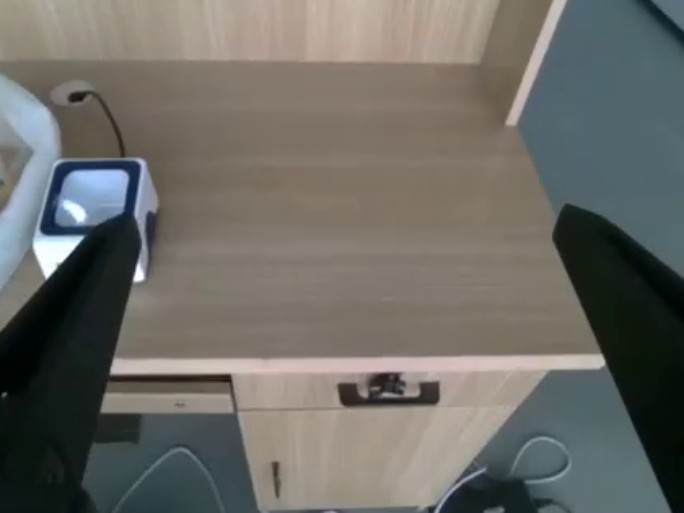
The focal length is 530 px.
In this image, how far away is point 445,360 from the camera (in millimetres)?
486

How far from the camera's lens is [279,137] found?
652mm

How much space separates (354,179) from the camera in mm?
616

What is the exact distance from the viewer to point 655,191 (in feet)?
5.68

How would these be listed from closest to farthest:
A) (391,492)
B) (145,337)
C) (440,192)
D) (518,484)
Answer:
1. (145,337)
2. (440,192)
3. (391,492)
4. (518,484)

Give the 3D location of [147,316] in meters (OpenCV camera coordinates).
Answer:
(-0.182, 0.056, 0.476)

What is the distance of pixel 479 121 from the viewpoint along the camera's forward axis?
0.70m

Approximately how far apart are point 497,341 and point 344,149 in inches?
11.53

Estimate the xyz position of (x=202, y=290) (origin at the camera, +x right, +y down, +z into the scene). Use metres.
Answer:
(-0.136, 0.032, 0.500)

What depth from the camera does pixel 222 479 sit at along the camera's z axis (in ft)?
3.44

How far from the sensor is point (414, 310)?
511 mm

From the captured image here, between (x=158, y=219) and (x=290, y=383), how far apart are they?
222 mm

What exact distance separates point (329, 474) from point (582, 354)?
0.45m

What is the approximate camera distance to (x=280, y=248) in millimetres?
541

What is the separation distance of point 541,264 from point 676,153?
5.277 ft

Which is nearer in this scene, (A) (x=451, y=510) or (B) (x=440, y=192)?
(B) (x=440, y=192)

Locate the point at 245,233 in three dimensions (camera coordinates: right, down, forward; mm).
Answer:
(-104, -25, 550)

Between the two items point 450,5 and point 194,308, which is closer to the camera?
point 194,308

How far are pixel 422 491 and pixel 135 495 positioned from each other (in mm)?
556

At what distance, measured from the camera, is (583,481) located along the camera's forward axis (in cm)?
123.3

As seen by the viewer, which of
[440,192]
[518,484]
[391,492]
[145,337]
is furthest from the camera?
[518,484]

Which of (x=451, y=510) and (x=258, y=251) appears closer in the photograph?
(x=258, y=251)

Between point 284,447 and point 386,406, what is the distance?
207 mm
